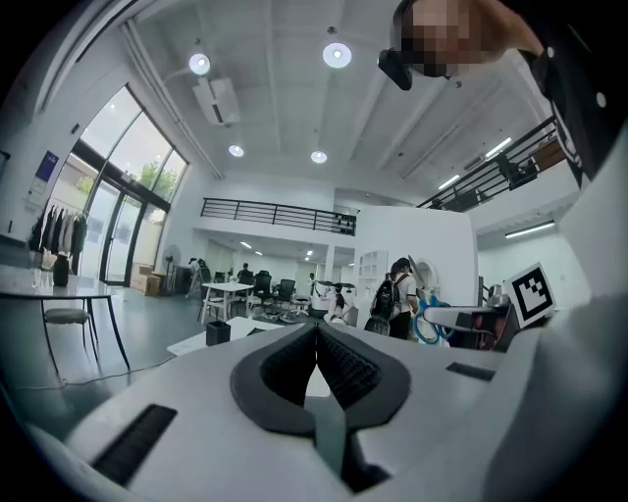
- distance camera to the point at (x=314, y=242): 522 cm.
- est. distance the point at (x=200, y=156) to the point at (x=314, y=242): 539 cm.
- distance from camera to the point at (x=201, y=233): 529 cm.
